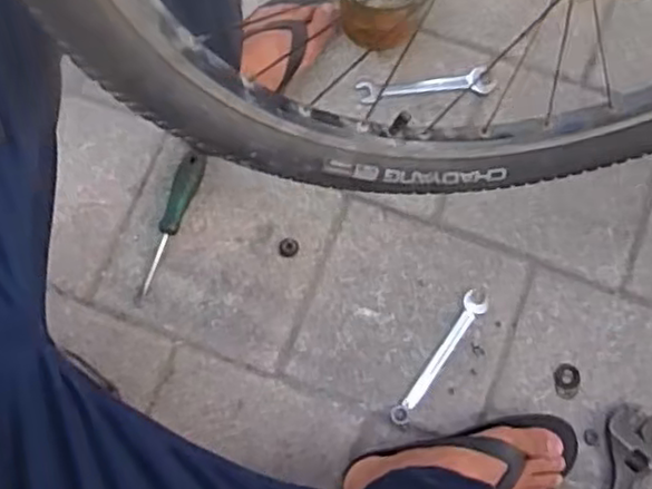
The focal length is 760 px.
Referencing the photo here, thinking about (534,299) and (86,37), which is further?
(534,299)

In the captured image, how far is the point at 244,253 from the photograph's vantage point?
93.4 centimetres

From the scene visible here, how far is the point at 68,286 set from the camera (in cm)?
94.0

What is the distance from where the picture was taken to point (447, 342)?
91.1 centimetres

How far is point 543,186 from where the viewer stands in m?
0.950

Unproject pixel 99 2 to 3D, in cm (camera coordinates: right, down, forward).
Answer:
(-11.9, -12.7, 40.0)

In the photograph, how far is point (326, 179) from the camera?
56.8cm

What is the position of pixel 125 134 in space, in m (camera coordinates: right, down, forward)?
(-0.257, -0.141, 0.973)

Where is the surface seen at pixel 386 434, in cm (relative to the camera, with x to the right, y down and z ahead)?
(7.1, 22.5, 88.8)

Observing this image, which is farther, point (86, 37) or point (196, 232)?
point (196, 232)

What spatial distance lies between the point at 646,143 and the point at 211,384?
558 millimetres

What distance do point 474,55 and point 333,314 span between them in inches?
15.55

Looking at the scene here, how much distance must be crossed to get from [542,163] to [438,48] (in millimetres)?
437

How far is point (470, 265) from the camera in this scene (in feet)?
3.057

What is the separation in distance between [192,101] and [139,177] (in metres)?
0.514

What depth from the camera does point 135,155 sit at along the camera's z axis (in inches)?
38.07

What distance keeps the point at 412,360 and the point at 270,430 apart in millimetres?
189

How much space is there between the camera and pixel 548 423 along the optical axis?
0.855 m

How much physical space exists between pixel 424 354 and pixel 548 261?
0.196 m

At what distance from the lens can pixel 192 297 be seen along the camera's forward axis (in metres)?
0.924

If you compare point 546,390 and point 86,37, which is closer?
point 86,37
